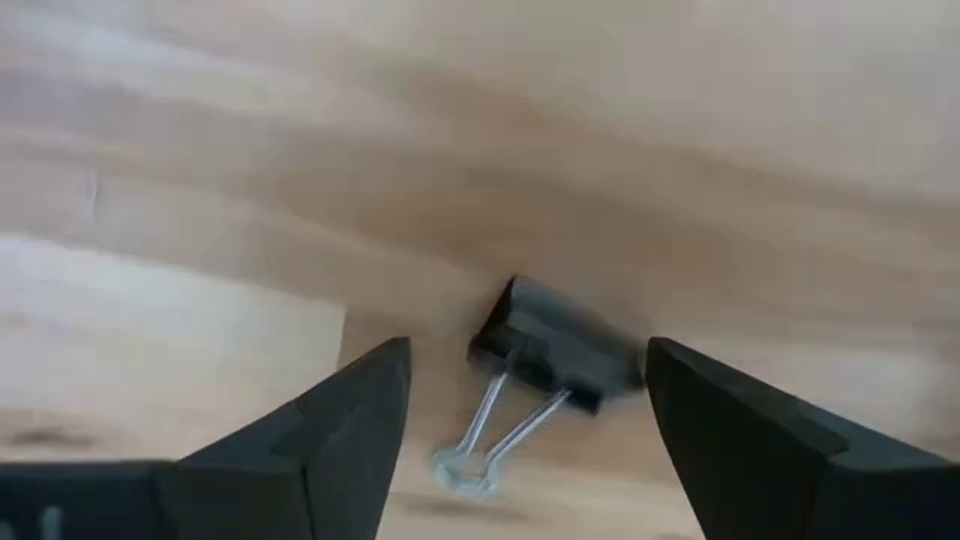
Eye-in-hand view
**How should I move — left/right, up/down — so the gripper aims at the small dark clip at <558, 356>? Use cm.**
Right 0.5 cm, then down 0.0 cm

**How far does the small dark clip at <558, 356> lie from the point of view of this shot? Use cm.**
10.8 cm

